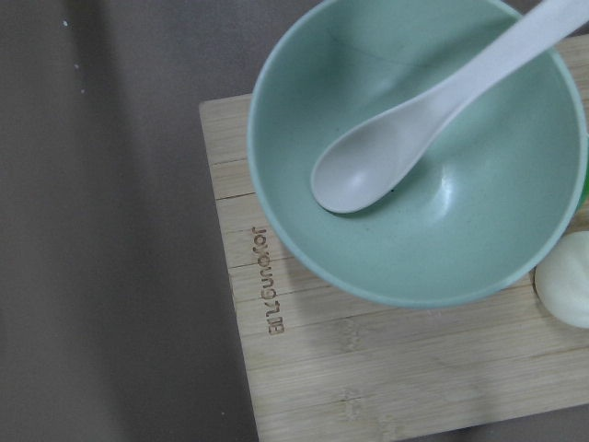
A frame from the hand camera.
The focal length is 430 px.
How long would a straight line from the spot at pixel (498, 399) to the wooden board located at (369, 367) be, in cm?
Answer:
The distance is about 8.8 cm.
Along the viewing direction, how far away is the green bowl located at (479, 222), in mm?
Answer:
About 201 mm from the camera.
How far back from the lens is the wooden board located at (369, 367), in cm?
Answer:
Its depth is about 27.6 cm.
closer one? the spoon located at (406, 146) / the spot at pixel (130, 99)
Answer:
Going with the spoon located at (406, 146).
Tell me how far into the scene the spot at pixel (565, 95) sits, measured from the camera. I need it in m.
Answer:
About 0.172 m.
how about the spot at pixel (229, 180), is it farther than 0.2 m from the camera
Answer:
Yes
